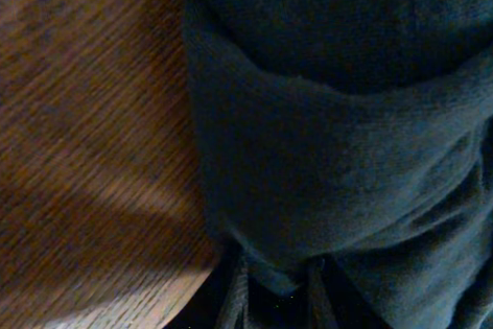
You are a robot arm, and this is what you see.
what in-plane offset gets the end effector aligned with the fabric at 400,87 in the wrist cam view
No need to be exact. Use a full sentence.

The sideways and vertical offset from the gripper's axis to the fabric at 400,87 is 25 mm to the right and 52 mm up.

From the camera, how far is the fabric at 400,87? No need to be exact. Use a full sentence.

Looking through the camera, the fabric at 400,87 is about 69 mm away.

